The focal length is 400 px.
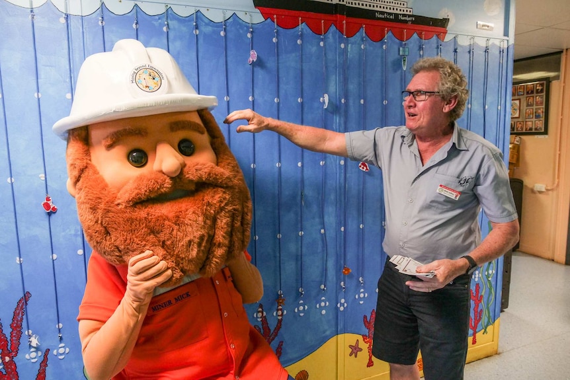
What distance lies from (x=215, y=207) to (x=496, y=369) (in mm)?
2360

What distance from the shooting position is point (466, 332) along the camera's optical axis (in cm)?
177

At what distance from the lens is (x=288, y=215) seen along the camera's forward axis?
1946mm

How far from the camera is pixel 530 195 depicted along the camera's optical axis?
4.82 meters

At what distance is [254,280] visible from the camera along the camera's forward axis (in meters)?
1.43

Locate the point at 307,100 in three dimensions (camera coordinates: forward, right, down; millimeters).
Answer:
(1914, 107, -430)

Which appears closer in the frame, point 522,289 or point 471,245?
point 471,245

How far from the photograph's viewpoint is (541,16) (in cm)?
323

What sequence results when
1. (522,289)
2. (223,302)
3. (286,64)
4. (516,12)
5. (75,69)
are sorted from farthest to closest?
(522,289)
(516,12)
(286,64)
(75,69)
(223,302)

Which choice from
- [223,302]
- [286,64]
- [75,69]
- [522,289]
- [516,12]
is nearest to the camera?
[223,302]

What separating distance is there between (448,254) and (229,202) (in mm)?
1053

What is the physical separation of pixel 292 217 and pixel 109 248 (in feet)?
3.43

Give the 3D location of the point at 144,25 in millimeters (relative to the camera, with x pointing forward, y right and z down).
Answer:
(1587, -561, -657)

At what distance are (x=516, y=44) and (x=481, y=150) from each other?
3192 millimetres

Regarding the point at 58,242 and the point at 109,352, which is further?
the point at 58,242

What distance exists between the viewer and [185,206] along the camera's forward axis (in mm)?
1060

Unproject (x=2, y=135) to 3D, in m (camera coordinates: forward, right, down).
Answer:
(1.46, -1.04, -0.20)

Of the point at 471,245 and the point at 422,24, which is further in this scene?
the point at 422,24

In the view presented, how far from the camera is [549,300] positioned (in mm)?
3553

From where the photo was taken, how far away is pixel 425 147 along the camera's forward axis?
1.76 meters

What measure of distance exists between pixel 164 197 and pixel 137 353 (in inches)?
19.4

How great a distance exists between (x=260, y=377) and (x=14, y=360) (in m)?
1.02

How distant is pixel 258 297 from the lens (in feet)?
4.83
